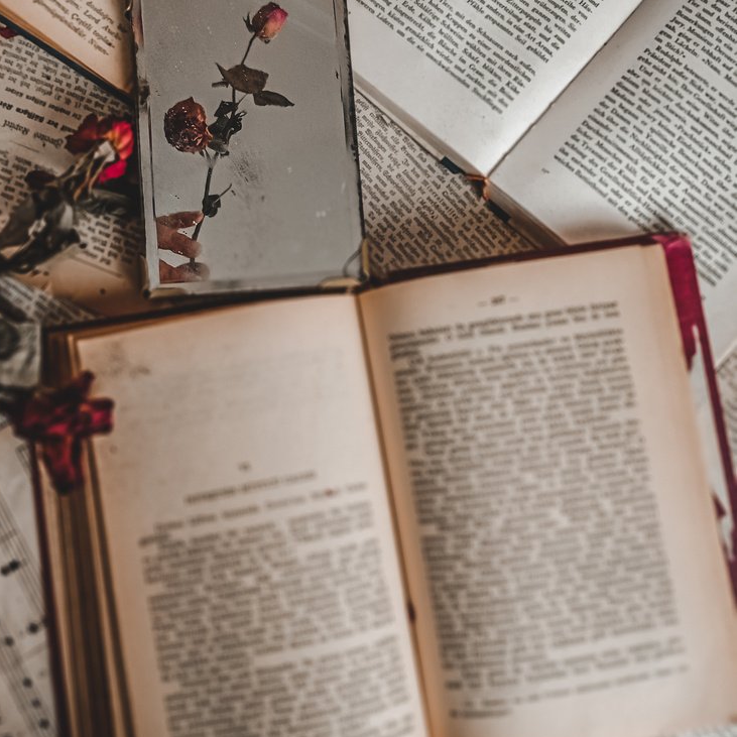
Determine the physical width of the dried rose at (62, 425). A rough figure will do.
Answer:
40 millimetres
